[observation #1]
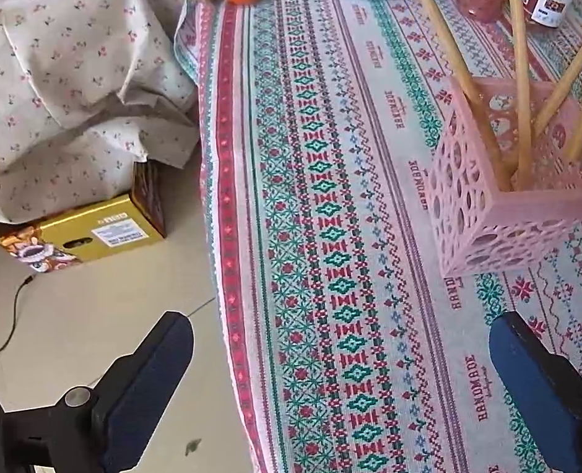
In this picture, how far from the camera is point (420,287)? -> 22 centimeters
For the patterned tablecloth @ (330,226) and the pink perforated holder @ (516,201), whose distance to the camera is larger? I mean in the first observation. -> the patterned tablecloth
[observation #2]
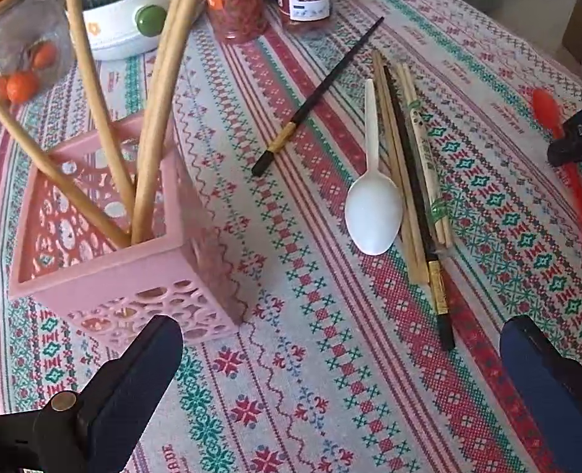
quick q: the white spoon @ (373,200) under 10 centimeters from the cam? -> no
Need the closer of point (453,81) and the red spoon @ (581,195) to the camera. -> the red spoon @ (581,195)
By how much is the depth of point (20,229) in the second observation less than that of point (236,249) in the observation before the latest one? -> 12 centimeters
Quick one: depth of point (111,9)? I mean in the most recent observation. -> 29 centimeters
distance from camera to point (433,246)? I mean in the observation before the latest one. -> 23 centimeters
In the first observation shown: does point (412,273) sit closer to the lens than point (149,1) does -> yes
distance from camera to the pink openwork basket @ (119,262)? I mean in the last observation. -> 12 centimeters
